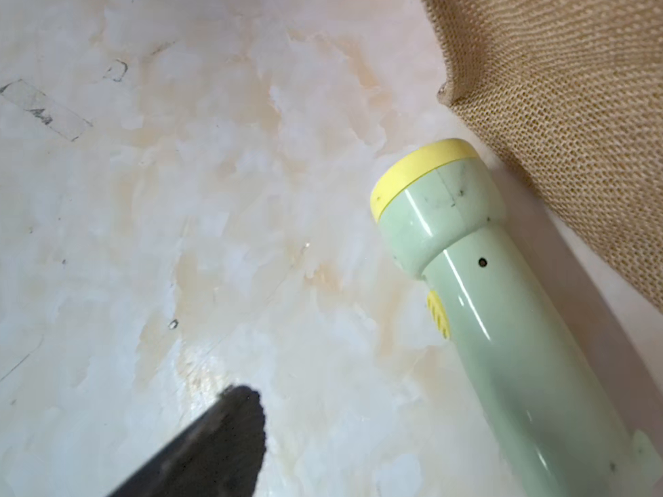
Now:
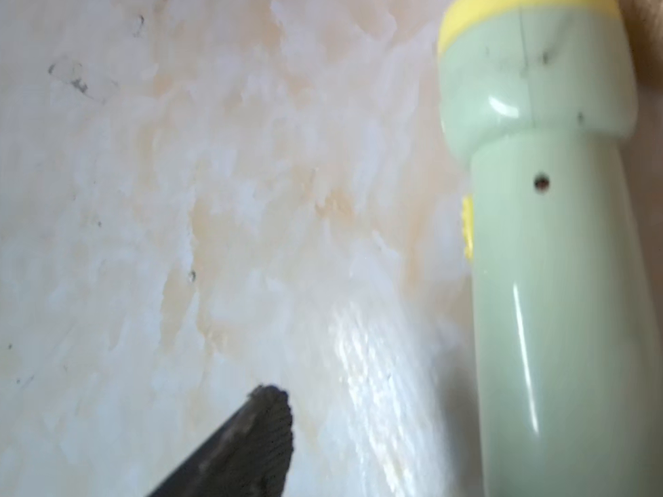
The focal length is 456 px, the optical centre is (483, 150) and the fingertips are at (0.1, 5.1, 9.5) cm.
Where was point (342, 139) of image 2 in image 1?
[333, 223]
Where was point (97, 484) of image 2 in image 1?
out of view
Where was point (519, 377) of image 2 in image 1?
[479, 409]
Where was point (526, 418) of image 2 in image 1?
[492, 440]
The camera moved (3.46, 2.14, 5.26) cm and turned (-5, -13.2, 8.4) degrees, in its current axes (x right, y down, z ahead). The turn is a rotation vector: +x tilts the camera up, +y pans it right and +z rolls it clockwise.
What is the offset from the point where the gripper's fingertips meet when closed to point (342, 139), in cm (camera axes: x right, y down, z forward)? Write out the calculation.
Same point in image 1: (333, 223)
Lens distortion: small
Without the rotation = (333, 223) rotated by (5, 13.2, -8.4) degrees = (452, 193)
Shift in x = 452 − 342 = 110 px
Pixels from centre = 452 − 483 = -31 px
Depth = (focal length × move right − pixels from centre × move ahead) / shift = (456 × 3.46 − (-31) × 5.26) / 110 = (1577.76 − (-163.06)) / 110 = 1740.82 / 110 = 15.8 cm
Right of the camera = (x − centre x) × depth / focal length = (342 − 483) × 15.8 / 456 = -4.9 cm
Down from the camera = (y − centre y) × depth / focal length = (139 − 150) × 15.8 / 456 = -0.4 cm
From the fingertips = (right, down, depth) − fingertips = (-4.9, -0.4, 15.8) − (0.1, 5.1, 9.5) = (-5.0, -5.5, 6.3) cm
Would the fingertips close on that exact spot? no
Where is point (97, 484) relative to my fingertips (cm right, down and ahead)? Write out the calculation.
Same point in image 1: out of view, so can't triangulate
Estimated depth ≈ 15.2 cm
Right of the camera ≈ -12.9 cm
Down from the camera ≈ 10.4 cm
From the fingertips = (right, down, depth) − fingertips = (-12.9, 10.4, 15.2) − (0.1, 5.1, 9.5) = (-13.0, 5.3, 5.7) cm
Would the fingertips close on that exact spot? no
